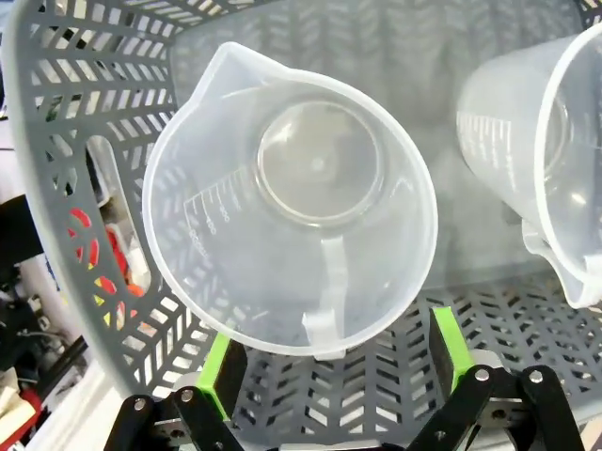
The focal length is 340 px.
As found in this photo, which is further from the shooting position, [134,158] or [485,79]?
[134,158]

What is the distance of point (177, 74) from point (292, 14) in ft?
0.28

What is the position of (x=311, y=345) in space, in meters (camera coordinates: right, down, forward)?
(0.003, 0.042, 0.121)

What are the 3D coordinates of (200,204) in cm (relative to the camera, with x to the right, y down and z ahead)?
(-4.5, -1.2, 14.5)

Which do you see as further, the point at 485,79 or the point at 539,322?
the point at 539,322

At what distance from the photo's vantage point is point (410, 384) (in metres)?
0.15

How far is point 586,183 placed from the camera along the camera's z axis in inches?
6.91

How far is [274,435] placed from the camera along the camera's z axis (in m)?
0.14

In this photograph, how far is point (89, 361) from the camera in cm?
167.3

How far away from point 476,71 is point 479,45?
0.070 ft

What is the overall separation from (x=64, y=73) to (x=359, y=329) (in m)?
0.17

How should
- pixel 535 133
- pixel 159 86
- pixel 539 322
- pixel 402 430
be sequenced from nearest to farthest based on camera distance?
pixel 535 133 < pixel 402 430 < pixel 539 322 < pixel 159 86

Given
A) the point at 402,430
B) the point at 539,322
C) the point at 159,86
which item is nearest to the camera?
the point at 402,430

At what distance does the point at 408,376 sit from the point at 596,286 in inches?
4.07

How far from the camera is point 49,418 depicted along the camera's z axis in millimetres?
1052

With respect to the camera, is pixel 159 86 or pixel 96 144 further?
pixel 159 86

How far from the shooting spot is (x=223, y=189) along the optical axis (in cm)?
16.7

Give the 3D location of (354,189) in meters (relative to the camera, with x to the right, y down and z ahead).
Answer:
(0.031, -0.026, 0.209)

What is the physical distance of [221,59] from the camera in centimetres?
8.4

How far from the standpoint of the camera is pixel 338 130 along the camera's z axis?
0.653ft

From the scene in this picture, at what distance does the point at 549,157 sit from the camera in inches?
6.98

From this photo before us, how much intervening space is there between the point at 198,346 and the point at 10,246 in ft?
3.42

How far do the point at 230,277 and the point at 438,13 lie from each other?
187 millimetres
